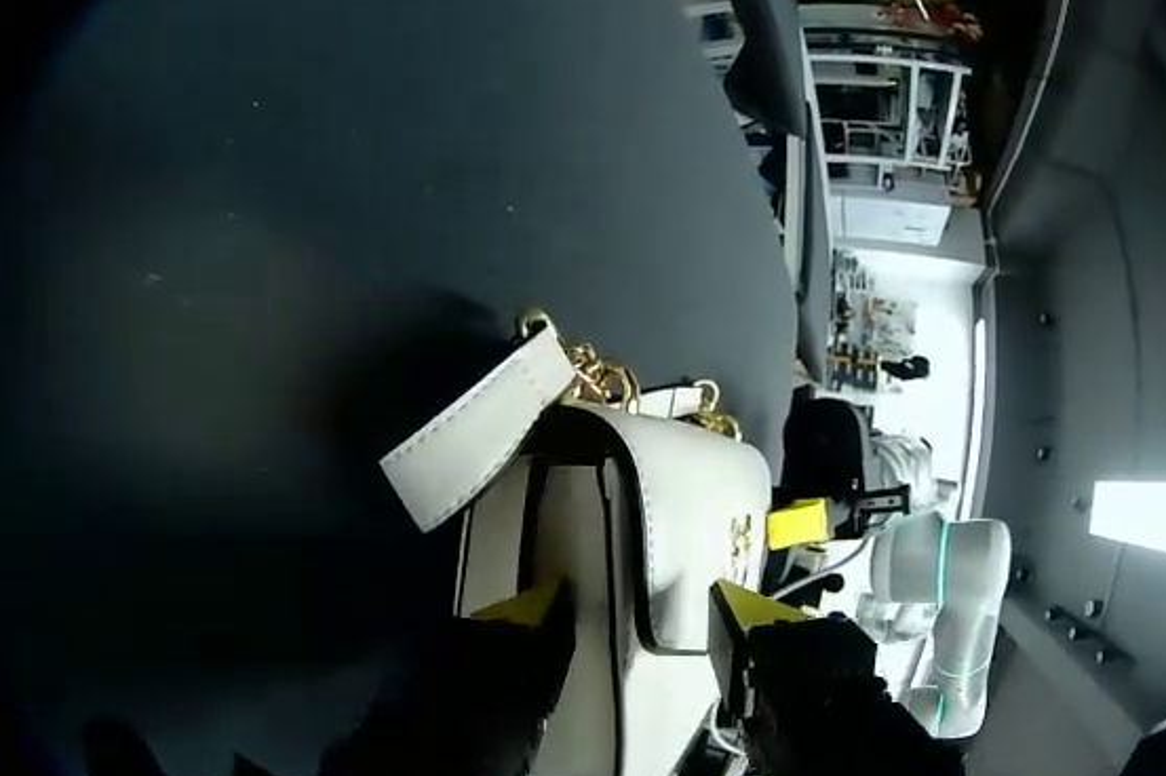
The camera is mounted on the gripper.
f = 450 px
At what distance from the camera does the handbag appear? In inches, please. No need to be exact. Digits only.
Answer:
4
